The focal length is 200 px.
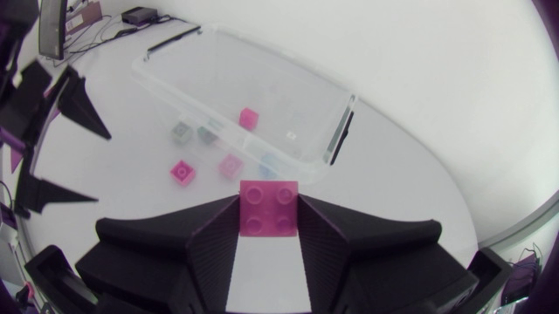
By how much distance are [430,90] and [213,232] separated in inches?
23.06

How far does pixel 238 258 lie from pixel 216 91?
0.331 m

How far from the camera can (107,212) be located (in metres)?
0.243

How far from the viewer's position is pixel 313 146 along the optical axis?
0.404 m

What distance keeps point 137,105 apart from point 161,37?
1.280 ft

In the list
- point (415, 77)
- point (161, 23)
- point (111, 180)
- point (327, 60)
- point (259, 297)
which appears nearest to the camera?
point (259, 297)

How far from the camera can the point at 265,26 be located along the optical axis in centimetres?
54.8

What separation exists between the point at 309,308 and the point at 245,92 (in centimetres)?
39.6

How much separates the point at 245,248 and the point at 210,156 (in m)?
0.172

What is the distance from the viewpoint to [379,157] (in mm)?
423

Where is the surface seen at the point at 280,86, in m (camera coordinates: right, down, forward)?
(0.015, -0.101, 0.323)

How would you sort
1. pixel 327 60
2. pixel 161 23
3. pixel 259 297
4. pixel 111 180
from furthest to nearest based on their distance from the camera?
pixel 161 23, pixel 327 60, pixel 111 180, pixel 259 297

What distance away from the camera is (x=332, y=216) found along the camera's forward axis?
6.1 cm

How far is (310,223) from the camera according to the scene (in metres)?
0.076

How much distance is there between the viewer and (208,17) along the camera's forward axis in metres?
0.622

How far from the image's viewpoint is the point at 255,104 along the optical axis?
381 mm

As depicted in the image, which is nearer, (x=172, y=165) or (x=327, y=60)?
(x=172, y=165)

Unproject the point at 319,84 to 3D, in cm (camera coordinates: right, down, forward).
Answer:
(7.2, -9.6, 28.6)

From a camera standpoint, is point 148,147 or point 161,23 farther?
point 161,23

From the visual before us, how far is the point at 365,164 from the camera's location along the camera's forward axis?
402 mm

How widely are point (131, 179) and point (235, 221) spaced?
0.307 m

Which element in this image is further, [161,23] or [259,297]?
[161,23]

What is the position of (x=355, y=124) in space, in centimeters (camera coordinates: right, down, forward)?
(21.4, -5.8, 47.1)
